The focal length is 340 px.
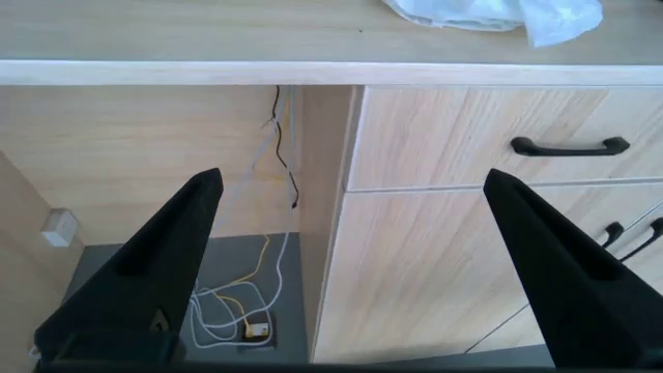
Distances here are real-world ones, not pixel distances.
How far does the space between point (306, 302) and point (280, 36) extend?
86.9 centimetres

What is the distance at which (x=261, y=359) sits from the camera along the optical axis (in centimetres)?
103.4

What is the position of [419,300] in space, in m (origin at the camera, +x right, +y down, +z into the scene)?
(0.171, 0.209, 0.655)

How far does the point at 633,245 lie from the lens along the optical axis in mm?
568

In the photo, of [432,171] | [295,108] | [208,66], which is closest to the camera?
[208,66]

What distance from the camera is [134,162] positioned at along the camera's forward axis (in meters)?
0.94

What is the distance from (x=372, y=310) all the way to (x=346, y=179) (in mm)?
385

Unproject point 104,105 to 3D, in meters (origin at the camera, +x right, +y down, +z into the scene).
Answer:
(-0.539, -0.209, 0.801)

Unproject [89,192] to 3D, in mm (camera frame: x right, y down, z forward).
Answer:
(-712, -2, 997)

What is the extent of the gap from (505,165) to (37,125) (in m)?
1.01

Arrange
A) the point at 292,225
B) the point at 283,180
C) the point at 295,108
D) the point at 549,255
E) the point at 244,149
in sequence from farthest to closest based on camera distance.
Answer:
1. the point at 292,225
2. the point at 283,180
3. the point at 244,149
4. the point at 295,108
5. the point at 549,255

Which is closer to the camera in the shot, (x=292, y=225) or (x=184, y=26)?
(x=184, y=26)

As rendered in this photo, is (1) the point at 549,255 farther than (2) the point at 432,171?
No

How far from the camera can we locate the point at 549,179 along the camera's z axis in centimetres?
41.1

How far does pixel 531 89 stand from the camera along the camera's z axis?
0.31 m

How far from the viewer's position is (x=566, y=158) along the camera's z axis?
1.262ft

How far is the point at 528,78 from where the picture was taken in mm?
292

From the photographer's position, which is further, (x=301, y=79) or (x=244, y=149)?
(x=244, y=149)

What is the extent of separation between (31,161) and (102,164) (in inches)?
6.44

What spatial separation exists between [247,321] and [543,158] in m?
0.98

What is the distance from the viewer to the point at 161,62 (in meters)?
0.24

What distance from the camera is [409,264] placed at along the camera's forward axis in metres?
0.54

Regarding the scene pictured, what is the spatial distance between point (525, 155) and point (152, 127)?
2.777 feet
